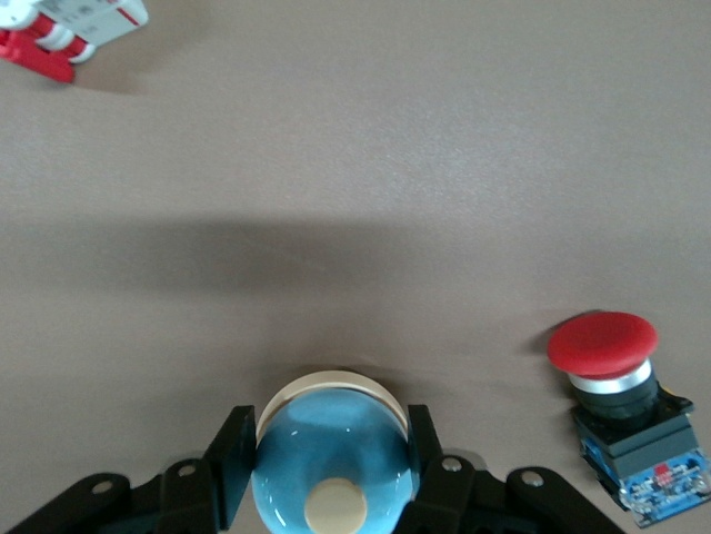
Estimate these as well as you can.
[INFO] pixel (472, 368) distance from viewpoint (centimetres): 18.2
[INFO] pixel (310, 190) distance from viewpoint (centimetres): 17.2
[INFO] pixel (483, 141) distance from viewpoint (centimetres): 17.0
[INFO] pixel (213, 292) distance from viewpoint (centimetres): 17.7
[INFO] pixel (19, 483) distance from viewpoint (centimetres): 18.6
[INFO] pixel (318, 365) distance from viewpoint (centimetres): 18.1
